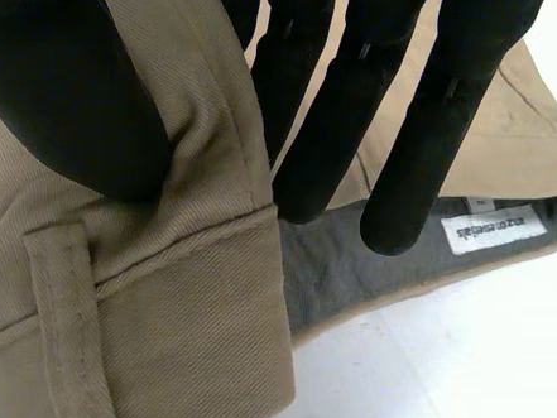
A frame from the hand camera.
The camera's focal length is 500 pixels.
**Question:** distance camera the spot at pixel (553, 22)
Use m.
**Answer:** 0.423

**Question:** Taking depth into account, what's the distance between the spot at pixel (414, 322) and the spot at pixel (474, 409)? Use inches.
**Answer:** 1.7

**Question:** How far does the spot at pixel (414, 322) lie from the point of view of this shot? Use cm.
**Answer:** 20.7

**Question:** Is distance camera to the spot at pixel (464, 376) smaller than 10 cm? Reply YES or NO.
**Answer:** NO.

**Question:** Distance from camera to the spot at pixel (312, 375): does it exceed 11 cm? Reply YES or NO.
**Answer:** YES.

